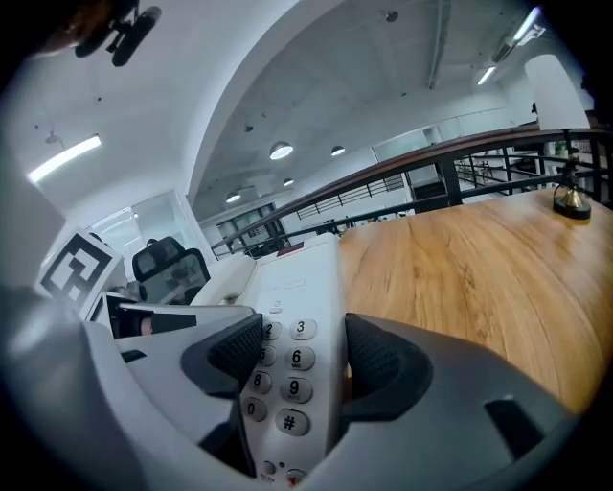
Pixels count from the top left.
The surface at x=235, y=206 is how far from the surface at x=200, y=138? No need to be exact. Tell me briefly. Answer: 4.7 m or so.
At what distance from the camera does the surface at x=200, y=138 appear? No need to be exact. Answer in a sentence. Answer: Its depth is about 1.2 m.
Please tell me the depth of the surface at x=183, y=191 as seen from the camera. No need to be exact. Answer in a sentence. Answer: It's roughly 2.2 m from the lens.
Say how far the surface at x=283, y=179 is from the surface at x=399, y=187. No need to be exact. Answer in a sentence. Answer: It comes to 5.2 m.
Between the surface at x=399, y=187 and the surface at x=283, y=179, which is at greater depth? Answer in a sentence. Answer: I'd go with the surface at x=283, y=179.
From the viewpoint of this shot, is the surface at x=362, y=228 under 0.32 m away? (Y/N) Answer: N
